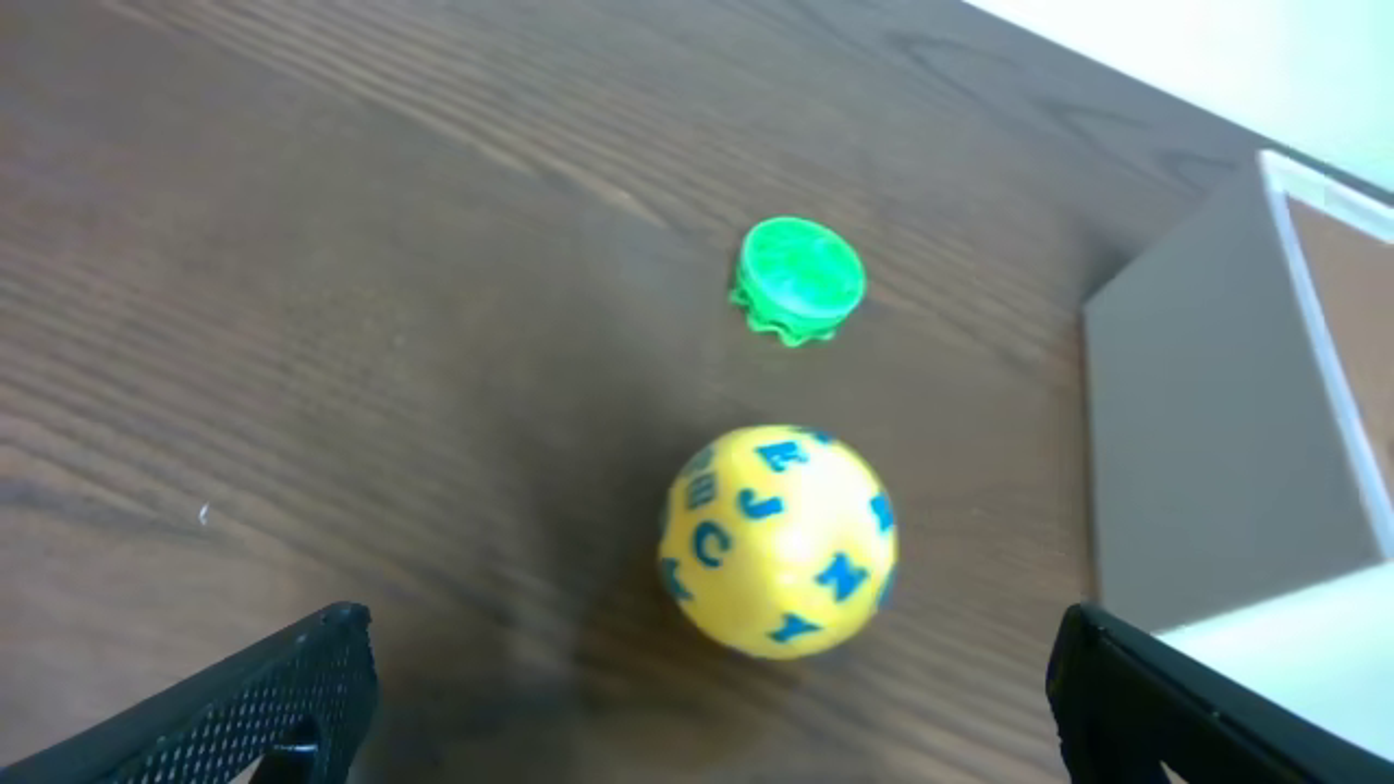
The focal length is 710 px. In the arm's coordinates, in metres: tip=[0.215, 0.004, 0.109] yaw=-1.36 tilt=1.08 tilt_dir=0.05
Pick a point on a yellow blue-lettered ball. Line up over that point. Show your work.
Yellow blue-lettered ball: pixel (778, 541)
Where the gripper would land: (569, 754)
Offset right in the picture ≈ 0.039 m
Offset up in the picture ≈ 0.042 m
Picture right, in the arm's axes = (cos(yaw), sin(yaw)) = (cos(-1.36), sin(-1.36)) = (0.209, -0.978)
Picture up, in the arm's axes = (-sin(yaw), cos(yaw)) = (0.978, 0.209)
Move = offset right × picture right + offset up × picture up = 0.039 × (0.209, -0.978) + 0.042 × (0.978, 0.209) = (0.049, -0.029) m
New position = tip + move = (0.215, 0.004) + (0.049, -0.029) = (0.264, -0.025) m
Length of the move = √(0.049² + (-0.029)²) = 0.057 m
Lined up before moving (within 0.02 m)? 0.057 ≥ 0.02, so no
